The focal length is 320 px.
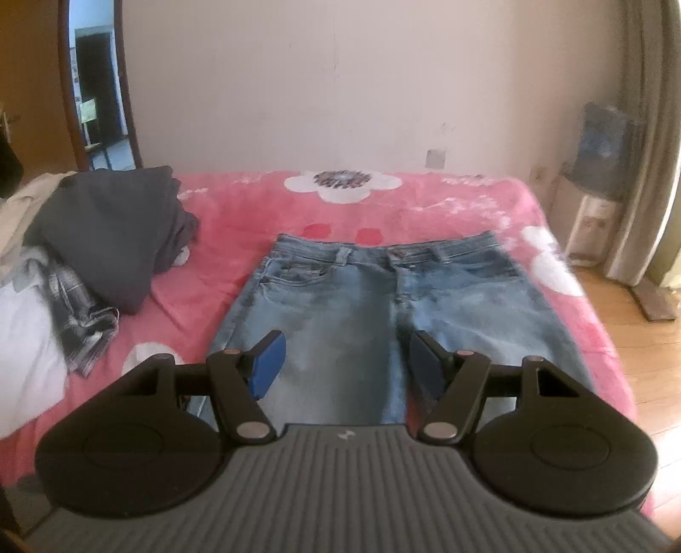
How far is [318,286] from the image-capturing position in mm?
383

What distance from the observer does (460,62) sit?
101.9 cm

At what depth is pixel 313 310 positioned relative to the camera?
0.350 m

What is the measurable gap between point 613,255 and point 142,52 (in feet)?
8.477

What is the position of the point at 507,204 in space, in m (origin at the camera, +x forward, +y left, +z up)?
(0.577, -0.325, 0.137)

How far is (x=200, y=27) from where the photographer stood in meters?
1.076

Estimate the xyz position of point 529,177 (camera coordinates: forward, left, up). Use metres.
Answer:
(1.243, -0.837, 0.435)

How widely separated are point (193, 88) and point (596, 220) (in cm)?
199.7

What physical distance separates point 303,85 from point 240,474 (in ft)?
4.811

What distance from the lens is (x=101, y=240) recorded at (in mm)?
311

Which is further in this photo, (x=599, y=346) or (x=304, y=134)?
(x=304, y=134)

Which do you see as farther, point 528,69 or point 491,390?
point 528,69

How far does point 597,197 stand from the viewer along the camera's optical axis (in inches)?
38.30

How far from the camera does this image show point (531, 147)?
3.796 ft

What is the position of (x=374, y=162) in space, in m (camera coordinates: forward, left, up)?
(1.384, -0.119, 0.499)

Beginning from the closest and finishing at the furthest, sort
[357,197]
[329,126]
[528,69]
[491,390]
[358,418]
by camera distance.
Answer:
[491,390] < [358,418] < [357,197] < [528,69] < [329,126]

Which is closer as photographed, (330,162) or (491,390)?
(491,390)

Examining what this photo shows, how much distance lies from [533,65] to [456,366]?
4.684ft

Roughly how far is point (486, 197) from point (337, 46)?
3.219ft

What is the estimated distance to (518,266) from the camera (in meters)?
0.379

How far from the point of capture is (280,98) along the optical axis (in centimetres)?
127.4

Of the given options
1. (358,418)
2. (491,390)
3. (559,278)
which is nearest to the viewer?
(491,390)

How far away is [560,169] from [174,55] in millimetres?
2000
